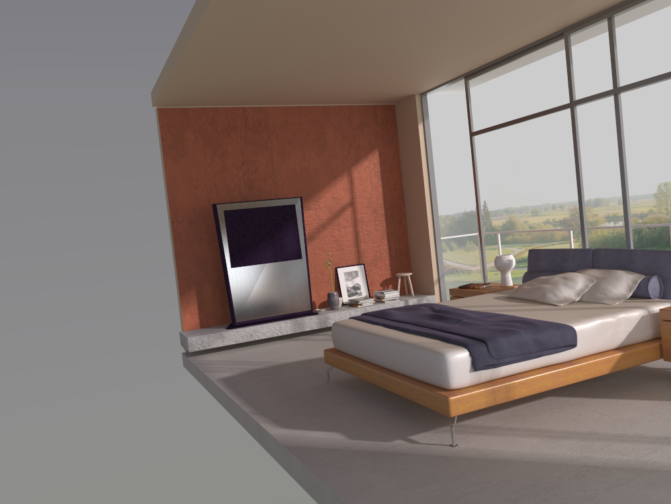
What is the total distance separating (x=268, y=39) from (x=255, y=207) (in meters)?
2.68

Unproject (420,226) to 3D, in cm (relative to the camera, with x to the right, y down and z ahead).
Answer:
(125, -38, 862)

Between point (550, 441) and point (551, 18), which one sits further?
point (551, 18)

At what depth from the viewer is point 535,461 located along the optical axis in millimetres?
3282

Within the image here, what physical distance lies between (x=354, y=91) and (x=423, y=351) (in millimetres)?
4800

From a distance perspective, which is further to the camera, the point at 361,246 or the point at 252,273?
the point at 361,246

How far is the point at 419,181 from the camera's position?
8.50 metres

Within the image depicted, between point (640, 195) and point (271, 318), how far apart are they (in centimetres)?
2029

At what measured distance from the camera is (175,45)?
5654mm

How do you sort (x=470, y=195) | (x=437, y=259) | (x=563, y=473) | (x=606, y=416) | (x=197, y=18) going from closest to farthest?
(x=563, y=473) → (x=606, y=416) → (x=197, y=18) → (x=437, y=259) → (x=470, y=195)

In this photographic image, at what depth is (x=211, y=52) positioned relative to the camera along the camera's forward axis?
551cm

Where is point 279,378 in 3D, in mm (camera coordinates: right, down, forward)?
(-546, 1233, 5726)

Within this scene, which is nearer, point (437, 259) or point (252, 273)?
point (252, 273)

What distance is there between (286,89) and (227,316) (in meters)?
3.05

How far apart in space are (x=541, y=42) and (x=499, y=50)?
453mm

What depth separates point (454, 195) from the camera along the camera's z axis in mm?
24868

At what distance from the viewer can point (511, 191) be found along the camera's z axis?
24264 millimetres

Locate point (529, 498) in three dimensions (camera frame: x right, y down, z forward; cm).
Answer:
(95, 121, 287)

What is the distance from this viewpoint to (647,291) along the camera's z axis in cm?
470

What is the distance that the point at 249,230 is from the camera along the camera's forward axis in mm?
7519

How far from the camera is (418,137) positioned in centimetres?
840

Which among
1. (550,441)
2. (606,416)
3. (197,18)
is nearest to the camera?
(550,441)

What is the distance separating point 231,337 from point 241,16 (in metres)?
3.94
